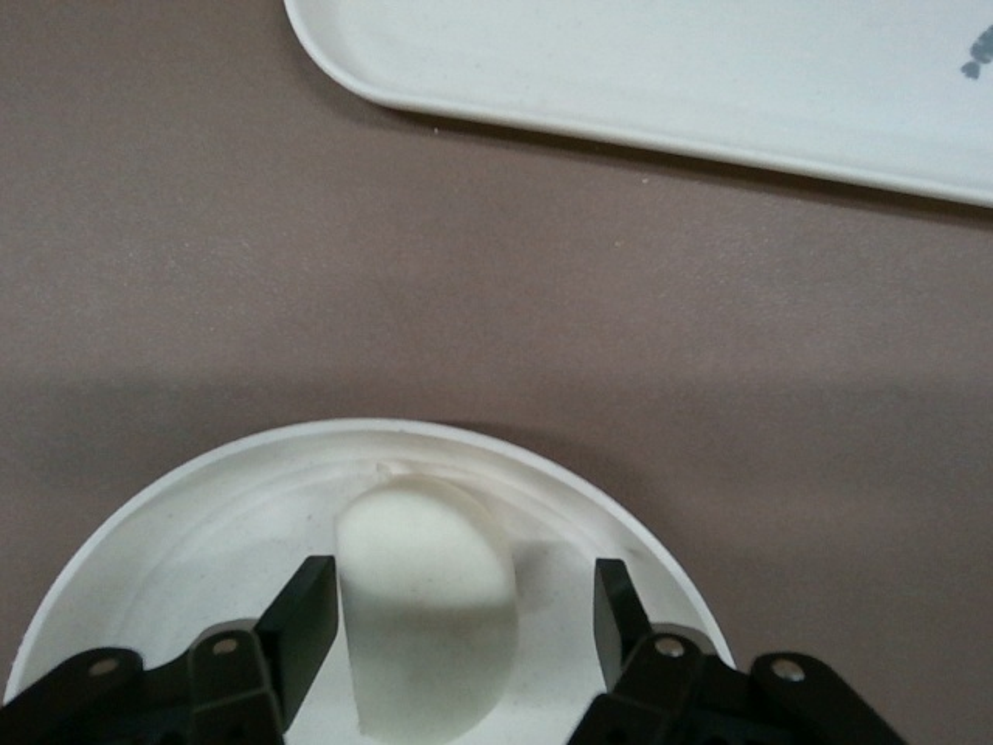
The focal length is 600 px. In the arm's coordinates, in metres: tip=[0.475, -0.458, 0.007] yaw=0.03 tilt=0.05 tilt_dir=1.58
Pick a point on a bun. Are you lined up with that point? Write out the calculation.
Bun: at (425, 598)
Where the gripper would land: (463, 606)
Gap right in the picture ≈ -0.007 m
Gap up in the picture ≈ 0.013 m
Picture right, in the arm's axes = (cos(yaw), sin(yaw)) = (cos(0.03), sin(0.03)) = (1.000, 0.030)
Picture up, in the arm's axes = (-sin(yaw), cos(yaw)) = (-0.030, 1.000)
Move = gap right · picture right + gap up · picture up = -0.007 · (1.000, 0.030) + 0.013 · (-0.030, 1.000) = (-0.007, 0.013) m
Target = tip + move = (0.475, -0.458) + (-0.007, 0.013) = (0.468, -0.445) m
Length of the move = √((-0.007)² + 0.013²) = 0.015 m
Lined up (within 0.02 m)? 0.015 < 0.02, so yes
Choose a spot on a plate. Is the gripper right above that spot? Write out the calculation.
Plate: at (217, 505)
Where the gripper would land: (463, 606)
Gap right in the picture ≈ -0.067 m
Gap up in the picture ≈ 0.029 m
Picture right, in the arm's axes = (cos(yaw), sin(yaw)) = (cos(0.03), sin(0.03)) = (1.000, 0.030)
Picture up, in the arm's axes = (-sin(yaw), cos(yaw)) = (-0.030, 1.000)
Move = gap right · picture right + gap up · picture up = -0.067 · (1.000, 0.030) + 0.029 · (-0.030, 1.000) = (-0.068, 0.027) m
Target = tip + move = (0.475, -0.458) + (-0.068, 0.027) = (0.407, -0.431) m
Length of the move = √((-0.068)² + 0.027²) = 0.073 m
Lined up (within 0.02 m)? 0.073 ≥ 0.02, so no
